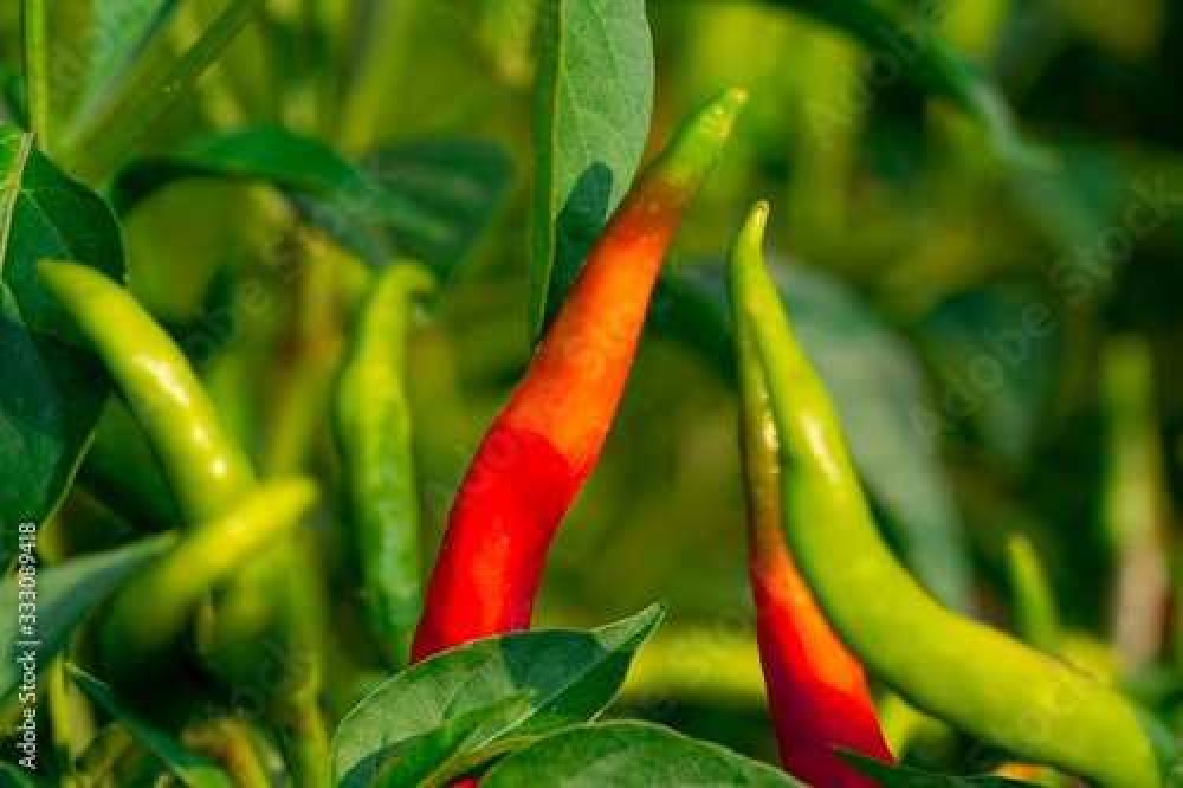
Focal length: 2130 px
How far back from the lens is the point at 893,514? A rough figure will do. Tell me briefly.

It's 30 centimetres away.

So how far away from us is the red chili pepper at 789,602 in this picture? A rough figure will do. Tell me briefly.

The red chili pepper at 789,602 sits about 21 centimetres away.

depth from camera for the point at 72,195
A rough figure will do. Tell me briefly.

Somewhere near 21 centimetres.

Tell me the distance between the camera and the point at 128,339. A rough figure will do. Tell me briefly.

Somewhere near 20 centimetres.

